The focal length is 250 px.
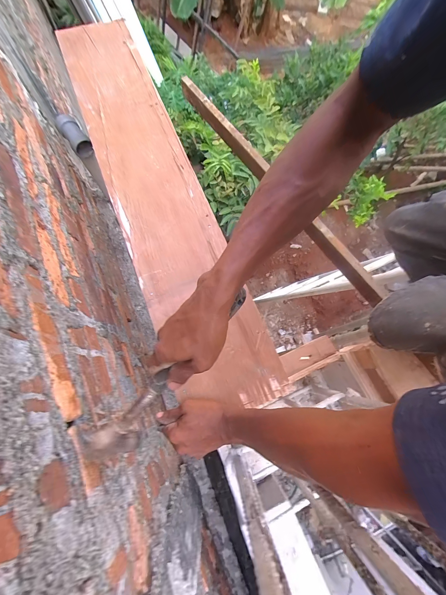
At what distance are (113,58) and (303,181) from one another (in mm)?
628

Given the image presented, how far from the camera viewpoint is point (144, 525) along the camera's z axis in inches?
13.37

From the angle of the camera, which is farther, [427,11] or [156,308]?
[156,308]

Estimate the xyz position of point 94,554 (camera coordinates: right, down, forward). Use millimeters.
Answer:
(-121, 240, 233)

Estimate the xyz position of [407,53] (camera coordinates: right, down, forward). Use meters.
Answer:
(0.129, -0.171, 0.174)

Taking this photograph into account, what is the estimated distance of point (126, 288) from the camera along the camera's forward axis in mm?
801

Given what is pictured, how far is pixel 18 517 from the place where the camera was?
0.18 meters

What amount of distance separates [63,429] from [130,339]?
0.39 metres

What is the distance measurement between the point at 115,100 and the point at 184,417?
66.0 cm

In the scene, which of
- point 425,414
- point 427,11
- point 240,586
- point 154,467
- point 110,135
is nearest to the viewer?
point 425,414

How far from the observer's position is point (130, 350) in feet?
2.04

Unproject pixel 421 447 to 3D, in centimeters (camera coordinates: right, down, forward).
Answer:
(9.7, 7.4, 12.2)

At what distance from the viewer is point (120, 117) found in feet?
1.74

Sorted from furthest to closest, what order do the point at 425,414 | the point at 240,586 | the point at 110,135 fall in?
the point at 240,586 > the point at 110,135 > the point at 425,414

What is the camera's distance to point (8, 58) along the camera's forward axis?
54.8 cm

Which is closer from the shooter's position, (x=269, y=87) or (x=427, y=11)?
(x=427, y=11)

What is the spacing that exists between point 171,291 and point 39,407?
25.3cm

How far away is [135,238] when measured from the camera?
1.538ft

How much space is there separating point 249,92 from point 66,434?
290.1cm

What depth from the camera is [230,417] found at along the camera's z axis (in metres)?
0.34

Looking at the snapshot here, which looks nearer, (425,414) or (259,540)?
(425,414)

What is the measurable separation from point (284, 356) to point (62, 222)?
1.710ft

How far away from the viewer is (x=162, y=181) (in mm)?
503
